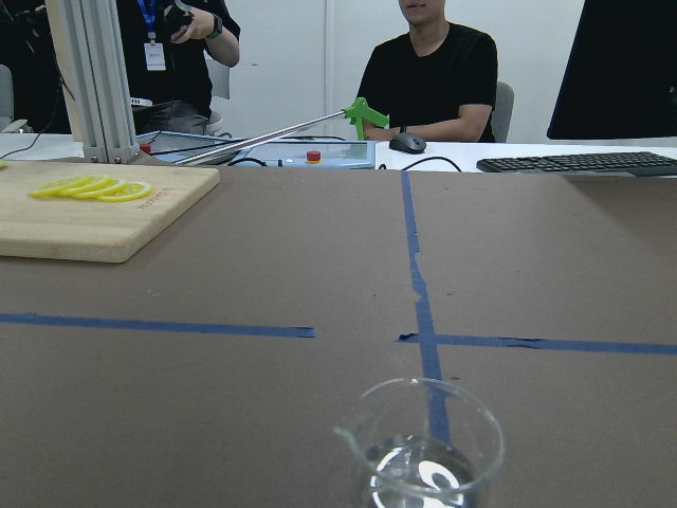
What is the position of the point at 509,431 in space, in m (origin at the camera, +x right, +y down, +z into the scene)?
(0.082, 0.087, 0.237)

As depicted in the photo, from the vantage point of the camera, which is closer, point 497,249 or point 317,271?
point 317,271

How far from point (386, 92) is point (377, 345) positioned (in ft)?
4.975

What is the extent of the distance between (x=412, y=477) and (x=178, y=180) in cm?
44.7

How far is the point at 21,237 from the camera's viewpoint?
1.326 ft

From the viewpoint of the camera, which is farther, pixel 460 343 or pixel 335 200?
pixel 335 200

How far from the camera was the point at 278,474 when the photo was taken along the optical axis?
21.3 centimetres

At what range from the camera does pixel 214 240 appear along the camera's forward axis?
44.5 centimetres

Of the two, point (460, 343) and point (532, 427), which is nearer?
point (532, 427)

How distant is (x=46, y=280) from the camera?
1.219 ft

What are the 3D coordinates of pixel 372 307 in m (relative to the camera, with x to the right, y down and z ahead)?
(0.023, 0.038, 0.341)

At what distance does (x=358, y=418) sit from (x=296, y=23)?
2.424 m

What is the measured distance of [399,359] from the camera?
28.9 centimetres

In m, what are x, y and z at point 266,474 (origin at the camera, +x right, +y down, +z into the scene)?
(-0.032, 0.097, 0.213)

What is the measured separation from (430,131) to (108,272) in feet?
4.272

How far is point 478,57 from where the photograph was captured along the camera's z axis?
1.513m

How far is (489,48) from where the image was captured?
4.982 feet

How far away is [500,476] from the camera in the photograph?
0.698 feet

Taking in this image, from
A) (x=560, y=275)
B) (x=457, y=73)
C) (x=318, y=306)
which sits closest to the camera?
(x=318, y=306)

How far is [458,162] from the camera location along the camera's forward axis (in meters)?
1.124

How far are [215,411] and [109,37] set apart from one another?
0.541 meters

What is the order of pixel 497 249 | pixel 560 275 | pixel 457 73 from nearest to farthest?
pixel 560 275 → pixel 497 249 → pixel 457 73

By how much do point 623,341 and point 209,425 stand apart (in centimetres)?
25.3
